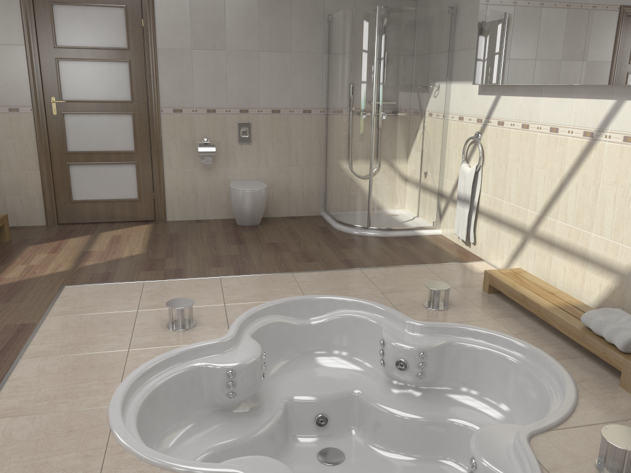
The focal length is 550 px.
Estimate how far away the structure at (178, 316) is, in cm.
297.2
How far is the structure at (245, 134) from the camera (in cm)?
519.4
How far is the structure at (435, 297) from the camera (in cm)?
329.3
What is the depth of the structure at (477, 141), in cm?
424.8
